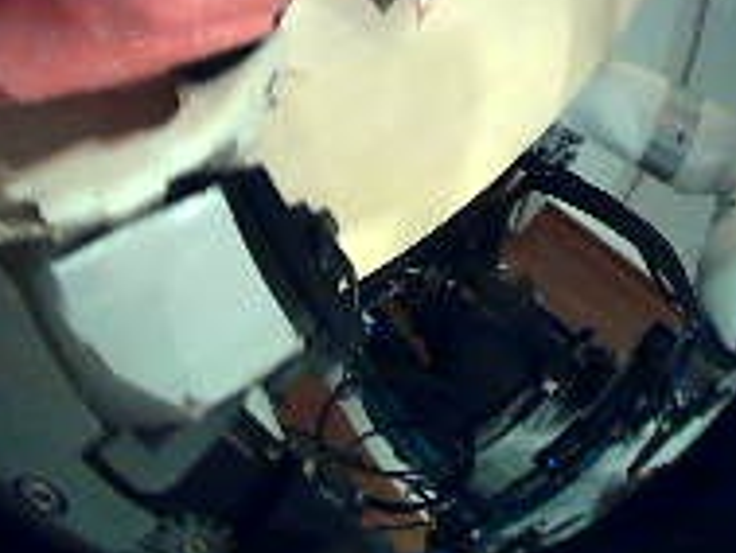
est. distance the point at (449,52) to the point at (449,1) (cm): 1.8
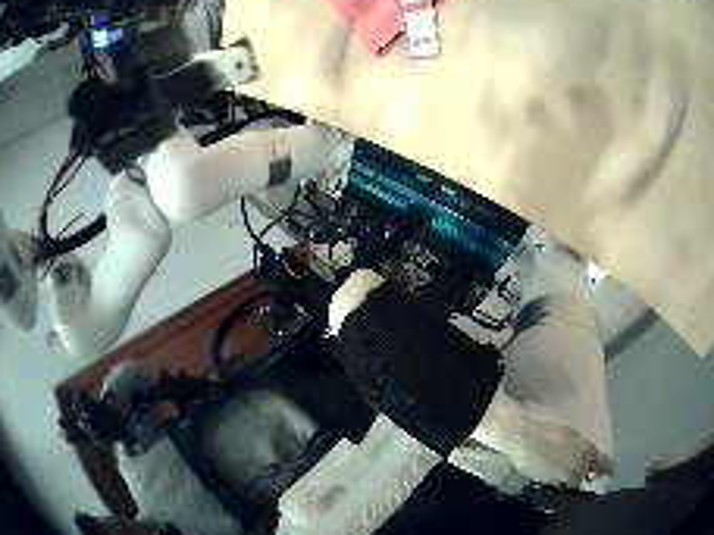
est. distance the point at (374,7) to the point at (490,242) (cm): 38.8
